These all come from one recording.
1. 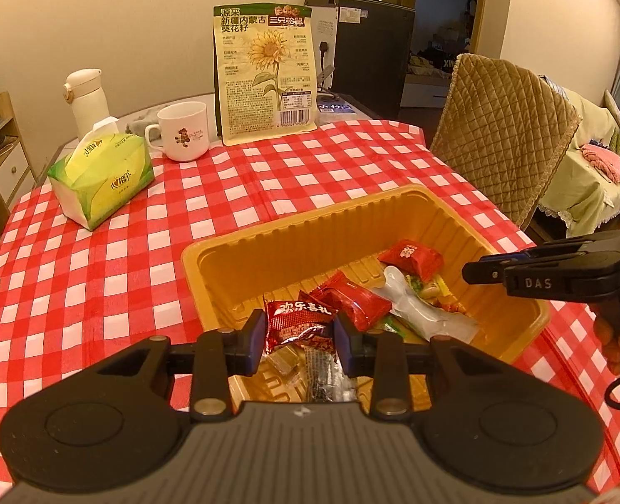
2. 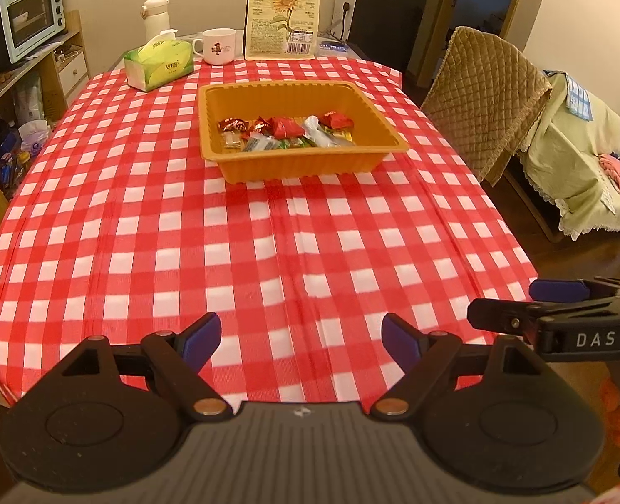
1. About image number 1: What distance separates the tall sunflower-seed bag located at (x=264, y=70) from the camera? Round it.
Roughly 49 centimeters from the viewpoint.
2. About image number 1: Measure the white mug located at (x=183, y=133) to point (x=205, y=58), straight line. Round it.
Best guess: 76 centimeters.
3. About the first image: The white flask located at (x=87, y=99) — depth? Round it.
Estimated at 36 centimeters.
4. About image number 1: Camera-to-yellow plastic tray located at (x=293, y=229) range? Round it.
Approximately 28 centimeters.
